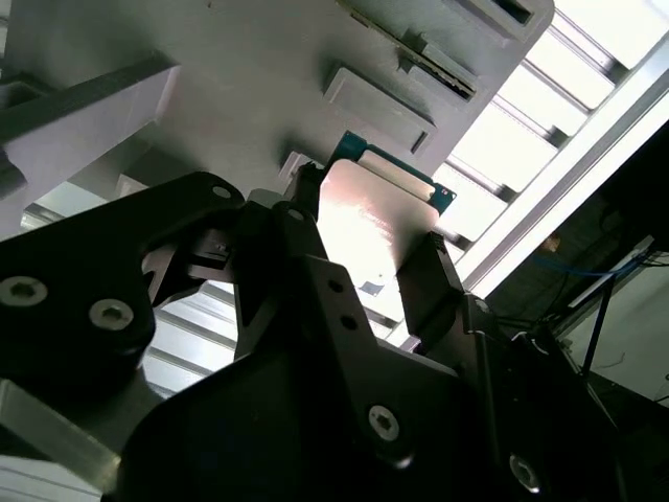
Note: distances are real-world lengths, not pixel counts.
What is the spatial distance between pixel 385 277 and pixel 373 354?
8.6 centimetres

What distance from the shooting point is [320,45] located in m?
0.20

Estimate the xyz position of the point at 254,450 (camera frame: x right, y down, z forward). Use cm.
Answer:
(-1.1, 2.9, 5.9)

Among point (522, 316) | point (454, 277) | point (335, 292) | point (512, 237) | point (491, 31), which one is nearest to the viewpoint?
point (335, 292)

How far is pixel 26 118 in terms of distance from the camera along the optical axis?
0.11 metres

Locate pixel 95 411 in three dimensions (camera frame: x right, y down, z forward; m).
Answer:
(-0.034, 0.023, 0.059)

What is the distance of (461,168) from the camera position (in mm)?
235

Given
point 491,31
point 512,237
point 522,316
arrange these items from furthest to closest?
point 522,316 > point 512,237 > point 491,31

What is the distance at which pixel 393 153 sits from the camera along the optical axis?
22.2 centimetres

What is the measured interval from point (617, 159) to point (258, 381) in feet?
0.81

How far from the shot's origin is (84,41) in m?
0.20

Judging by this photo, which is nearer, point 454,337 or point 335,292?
point 335,292

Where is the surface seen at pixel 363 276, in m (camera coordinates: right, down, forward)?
(0.011, 0.010, 0.159)

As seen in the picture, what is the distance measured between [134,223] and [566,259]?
1345 mm

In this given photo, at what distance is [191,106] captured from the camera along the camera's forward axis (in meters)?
0.21

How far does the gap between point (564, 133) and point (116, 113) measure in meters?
0.22

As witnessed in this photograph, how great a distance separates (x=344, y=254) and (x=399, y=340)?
17.4 cm

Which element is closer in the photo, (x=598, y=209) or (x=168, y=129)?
(x=168, y=129)

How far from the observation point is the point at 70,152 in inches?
5.36

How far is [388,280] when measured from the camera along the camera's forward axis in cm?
16.1

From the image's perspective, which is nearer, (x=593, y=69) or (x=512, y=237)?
(x=593, y=69)

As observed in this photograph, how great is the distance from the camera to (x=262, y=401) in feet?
0.22

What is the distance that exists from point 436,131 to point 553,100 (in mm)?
67
